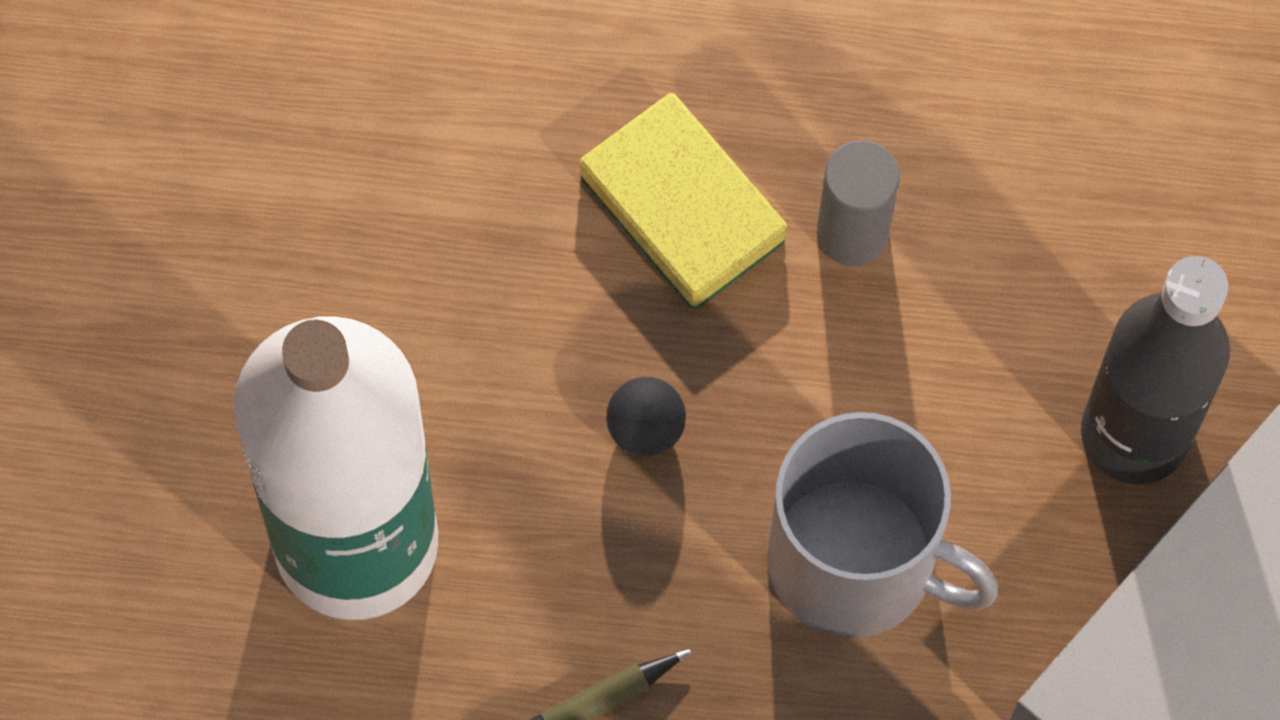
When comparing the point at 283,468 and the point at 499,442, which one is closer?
the point at 283,468

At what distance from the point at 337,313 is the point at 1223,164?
49.5cm

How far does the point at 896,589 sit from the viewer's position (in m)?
1.996

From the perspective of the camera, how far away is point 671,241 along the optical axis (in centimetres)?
211.7

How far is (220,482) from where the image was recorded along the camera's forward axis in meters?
2.098

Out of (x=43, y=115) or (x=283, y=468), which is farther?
(x=43, y=115)

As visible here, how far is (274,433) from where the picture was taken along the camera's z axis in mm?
1838

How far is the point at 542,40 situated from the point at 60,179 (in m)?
0.277

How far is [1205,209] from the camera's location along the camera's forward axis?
2153mm

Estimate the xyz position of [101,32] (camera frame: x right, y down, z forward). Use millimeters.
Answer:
(-300, -183, 2182)

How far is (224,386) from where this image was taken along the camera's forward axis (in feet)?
6.940

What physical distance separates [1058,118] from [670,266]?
0.780 feet

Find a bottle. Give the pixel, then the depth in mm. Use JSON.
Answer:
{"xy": [339, 465], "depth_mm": 1843}

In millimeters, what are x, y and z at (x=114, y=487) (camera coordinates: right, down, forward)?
(-281, 68, 2096)

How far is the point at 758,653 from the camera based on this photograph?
2.069m

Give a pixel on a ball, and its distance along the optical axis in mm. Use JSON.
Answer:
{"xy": [646, 416], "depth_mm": 2067}

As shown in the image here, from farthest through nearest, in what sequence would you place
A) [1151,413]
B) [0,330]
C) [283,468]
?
[0,330]
[1151,413]
[283,468]

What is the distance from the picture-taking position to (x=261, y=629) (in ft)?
6.796

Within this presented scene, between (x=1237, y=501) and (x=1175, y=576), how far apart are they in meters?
0.053
